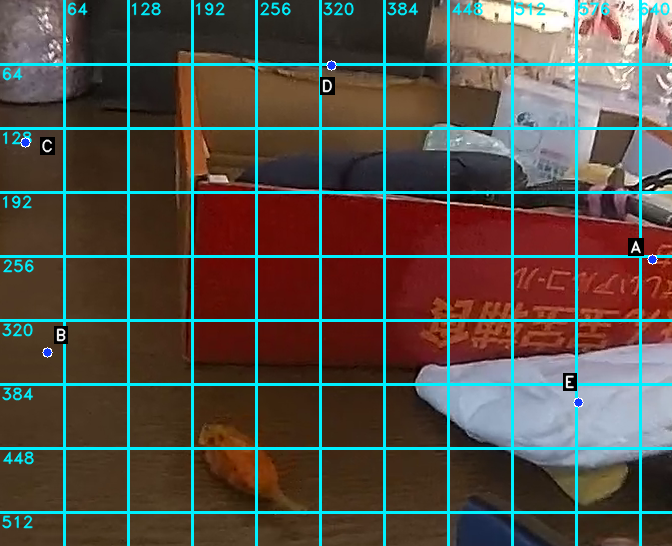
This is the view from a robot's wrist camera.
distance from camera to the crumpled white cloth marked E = 24.4 cm.
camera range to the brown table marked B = 26.4 cm.
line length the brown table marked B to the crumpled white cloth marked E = 19.2 cm.
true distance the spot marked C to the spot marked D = 25.1 cm.
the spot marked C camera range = 47.5 cm.
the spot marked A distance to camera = 28.7 cm.
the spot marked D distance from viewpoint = 59.3 cm.
